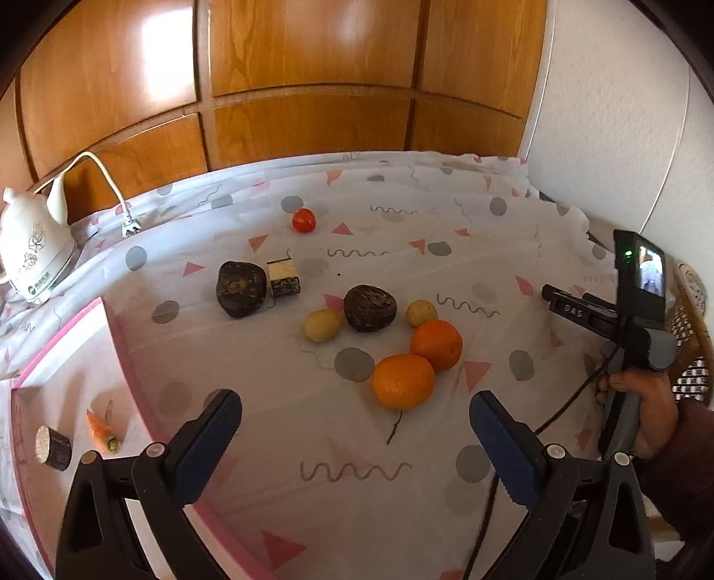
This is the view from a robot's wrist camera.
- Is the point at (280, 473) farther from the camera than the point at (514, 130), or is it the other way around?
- the point at (514, 130)
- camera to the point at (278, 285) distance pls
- 22.8 cm
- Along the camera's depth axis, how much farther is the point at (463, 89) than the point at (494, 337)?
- 18.4 cm
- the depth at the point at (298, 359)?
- 20.3 cm
